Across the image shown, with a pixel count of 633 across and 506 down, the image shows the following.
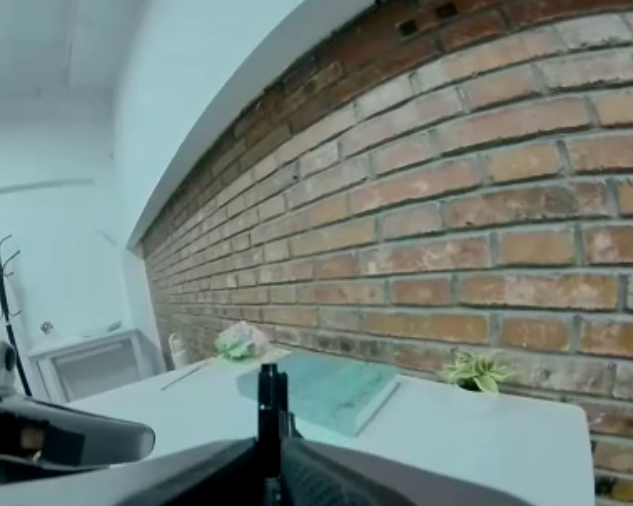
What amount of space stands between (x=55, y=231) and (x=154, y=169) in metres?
1.568

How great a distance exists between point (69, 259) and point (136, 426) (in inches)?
94.84

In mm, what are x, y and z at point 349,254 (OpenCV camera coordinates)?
(68, 3, 527)

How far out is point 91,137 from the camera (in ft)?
6.044

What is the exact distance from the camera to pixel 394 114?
1.475ft

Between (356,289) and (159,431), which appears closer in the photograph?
(159,431)

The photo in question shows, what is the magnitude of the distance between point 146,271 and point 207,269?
139.9cm

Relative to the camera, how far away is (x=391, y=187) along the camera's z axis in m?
0.462

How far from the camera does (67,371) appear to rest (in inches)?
48.96

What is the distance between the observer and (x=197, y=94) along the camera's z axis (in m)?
0.645

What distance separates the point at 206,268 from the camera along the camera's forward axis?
1006 millimetres

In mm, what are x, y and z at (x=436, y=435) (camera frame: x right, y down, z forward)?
(161, 215, 254)

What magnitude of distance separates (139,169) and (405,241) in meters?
1.406

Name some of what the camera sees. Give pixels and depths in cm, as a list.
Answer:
- marker (268,423): 10.0 cm

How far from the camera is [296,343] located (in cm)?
64.2

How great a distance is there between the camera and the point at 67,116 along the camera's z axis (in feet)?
5.547

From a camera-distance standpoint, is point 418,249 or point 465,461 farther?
point 418,249

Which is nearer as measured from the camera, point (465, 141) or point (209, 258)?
point (465, 141)
